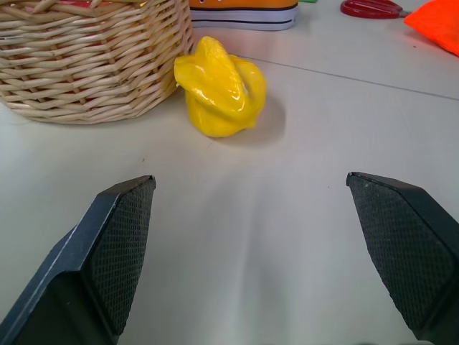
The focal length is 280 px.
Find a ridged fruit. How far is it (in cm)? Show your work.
Location: (219, 86)
Edge pixels: (203, 37), (239, 131)
Size in pixels = √((239 - 203)² + (131 - 37)²) = 101 px
Physical size ≈ 7.9 cm
Distance from the camera = focal length × physical size / size in pixels = 280 × 7.9 / 101 = 21.9 cm
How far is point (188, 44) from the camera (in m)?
0.268
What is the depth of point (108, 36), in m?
0.196
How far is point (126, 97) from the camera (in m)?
0.230
